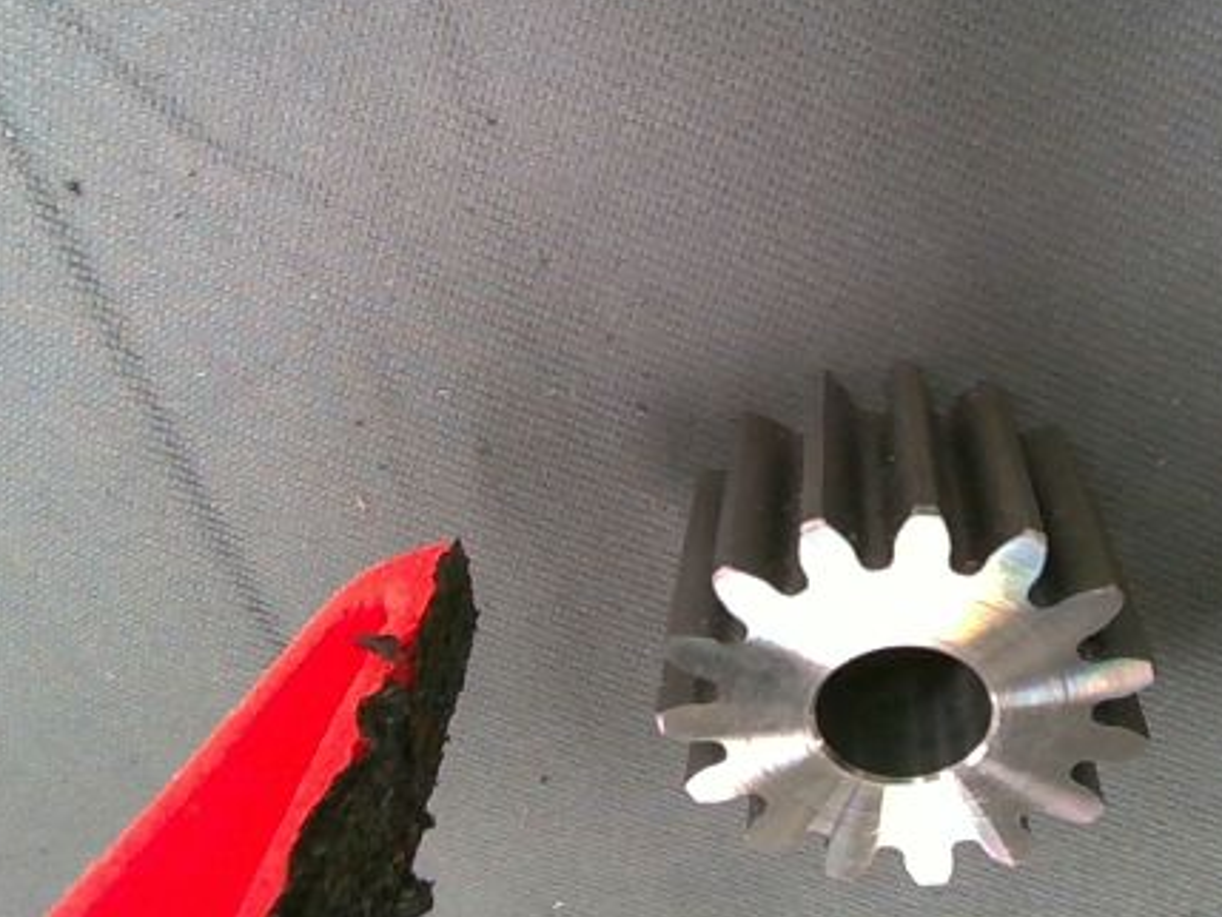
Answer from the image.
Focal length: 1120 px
Prompt: Can the hand, opened 6 centimetres, get around the gear @ <907, 619>?
Options: Yes | No
Response: Yes

Prompt: From the camera, how far is the gear @ <907, 619>?
Options: 4.7 centimetres | 16.5 centimetres | 8.8 centimetres
Response: 8.8 centimetres

